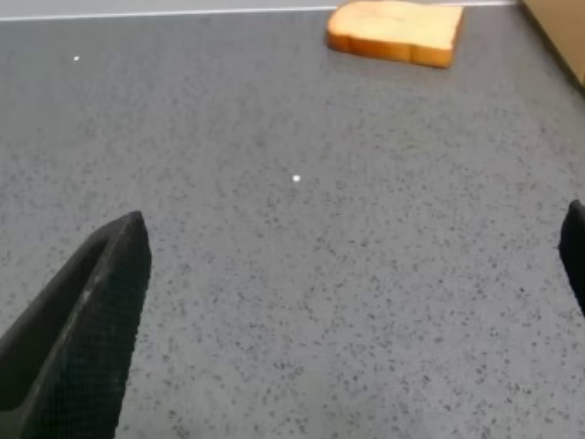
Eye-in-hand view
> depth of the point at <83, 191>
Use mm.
425 millimeters
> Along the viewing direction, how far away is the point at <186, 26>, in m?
0.637 meters
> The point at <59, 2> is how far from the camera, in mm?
653 millimeters
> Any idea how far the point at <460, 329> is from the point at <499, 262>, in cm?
6.3 centimeters
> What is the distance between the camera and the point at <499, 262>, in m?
0.352 meters
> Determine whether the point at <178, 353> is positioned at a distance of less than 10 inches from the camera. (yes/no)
no
